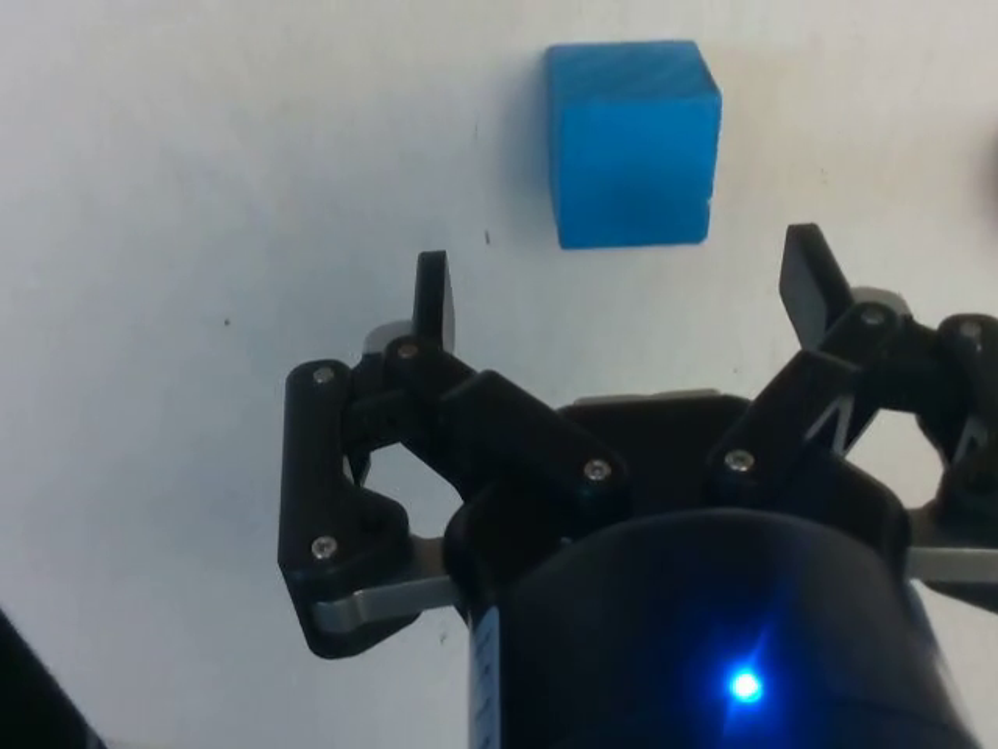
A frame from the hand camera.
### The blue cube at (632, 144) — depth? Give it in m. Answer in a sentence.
From the viewpoint of this photo, the blue cube at (632, 144) is 0.283 meters away.

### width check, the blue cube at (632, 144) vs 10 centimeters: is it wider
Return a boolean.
False

